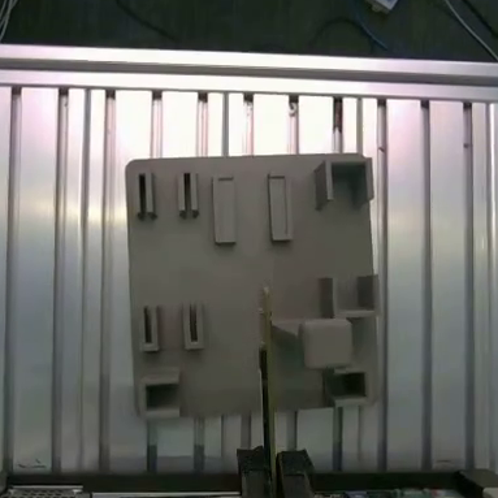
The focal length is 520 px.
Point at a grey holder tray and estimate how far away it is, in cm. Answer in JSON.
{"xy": [222, 229], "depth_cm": 42.7}
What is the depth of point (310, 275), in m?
0.44
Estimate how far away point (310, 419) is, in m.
0.44
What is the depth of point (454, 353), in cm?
45.0
